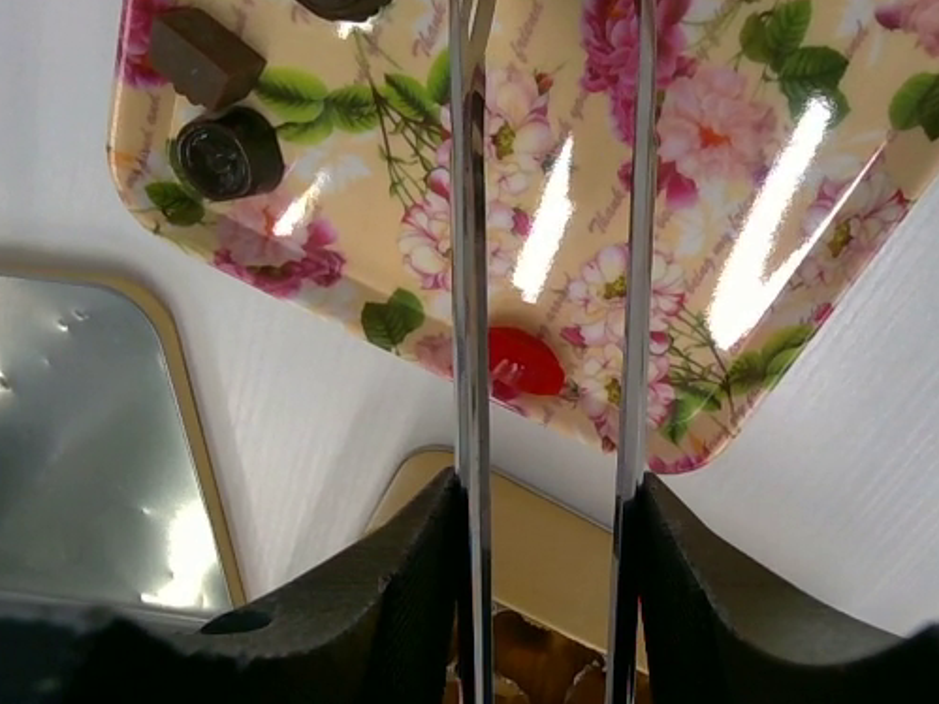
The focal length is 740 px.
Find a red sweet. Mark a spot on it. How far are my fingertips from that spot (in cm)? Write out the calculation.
Where the fingertips would meet: pixel (547, 482), depth ≈ 14.9 cm
Red sweet: pixel (524, 364), depth ≈ 24.0 cm
Ahead = object depth - fingertip depth = 24.0 - 14.9 = 9.1 cm
Right of the fingertips ≈ -0.9 cm
Down from the fingertips ≈ -2.7 cm
Distance = sqrt(ahead^2 + right^2 + down^2) = sqrt(9.1^2 + (-0.9)^2 + (-2.7)^2) = 9.5 cm
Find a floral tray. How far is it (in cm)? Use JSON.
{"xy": [828, 68], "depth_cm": 19.3}
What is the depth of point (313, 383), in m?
0.27
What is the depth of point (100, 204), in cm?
24.5
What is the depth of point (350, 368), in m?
0.27
